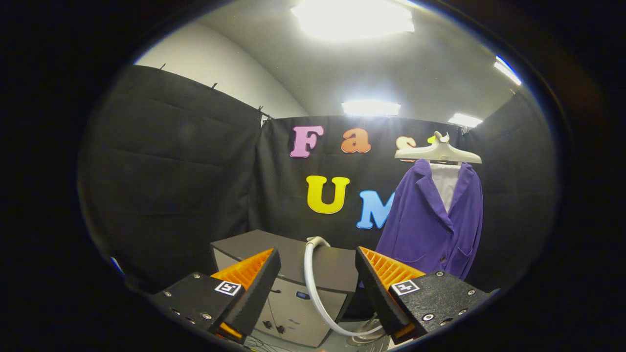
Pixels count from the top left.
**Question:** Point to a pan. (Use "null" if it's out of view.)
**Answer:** null

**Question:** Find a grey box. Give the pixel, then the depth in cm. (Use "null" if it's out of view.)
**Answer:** 293,293, 35.4 centimetres

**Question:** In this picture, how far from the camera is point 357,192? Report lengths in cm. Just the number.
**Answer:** 107.5

